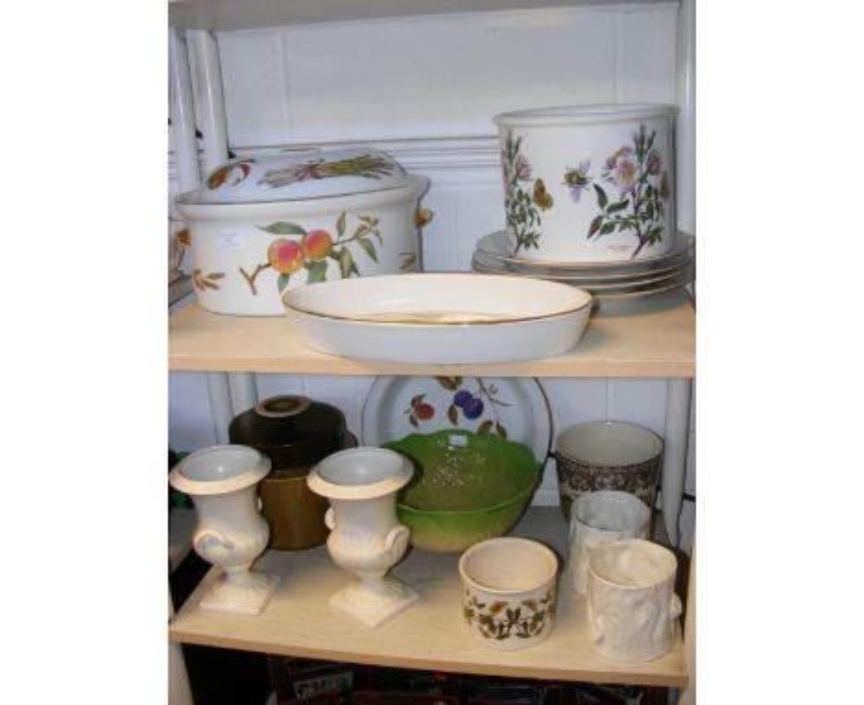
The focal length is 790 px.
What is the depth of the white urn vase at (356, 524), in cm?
89.2
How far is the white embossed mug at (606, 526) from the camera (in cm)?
95.5
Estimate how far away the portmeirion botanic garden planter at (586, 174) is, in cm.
75.7
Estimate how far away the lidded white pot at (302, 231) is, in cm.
82.0
